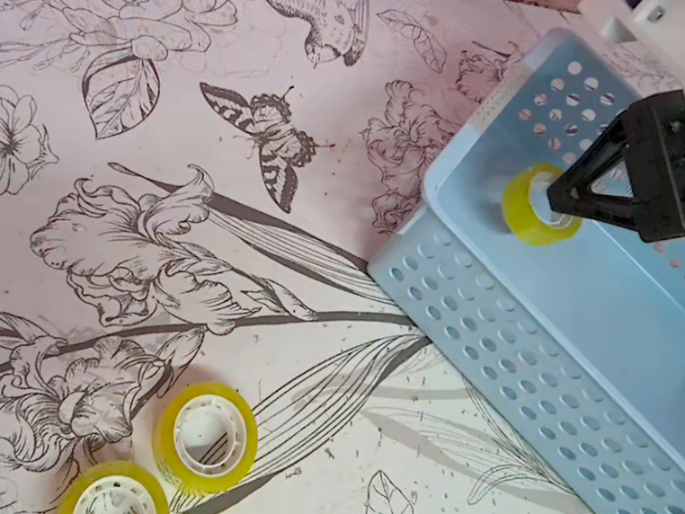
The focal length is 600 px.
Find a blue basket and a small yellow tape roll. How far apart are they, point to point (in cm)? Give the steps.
Blue basket: pixel (673, 365), depth ≈ 42.6 cm
Small yellow tape roll: pixel (206, 432), depth ≈ 30.1 cm
Difference in the image plane ≈ 32.0 cm
Depth difference = 42.6 - 30.1 = 12.5 cm
Total distance = √(difference in the image plane² + depth difference²) = √(32.0² + 12.5²) = 34.4 cm
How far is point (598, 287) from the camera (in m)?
0.431
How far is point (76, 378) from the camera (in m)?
0.291
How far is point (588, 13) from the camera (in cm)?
31.6
